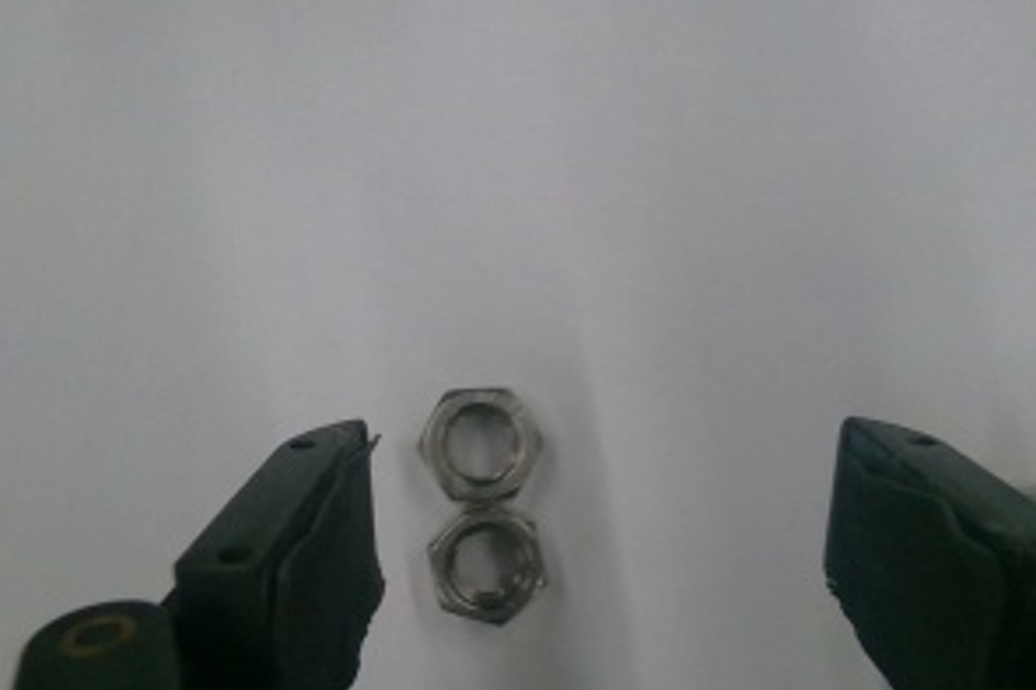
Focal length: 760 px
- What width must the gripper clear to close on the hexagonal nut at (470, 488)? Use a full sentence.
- The real width of the hexagonal nut at (470, 488) is roughly 2.2 centimeters.
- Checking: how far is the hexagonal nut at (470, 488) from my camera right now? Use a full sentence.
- The hexagonal nut at (470, 488) sits 14.1 centimeters from the camera.
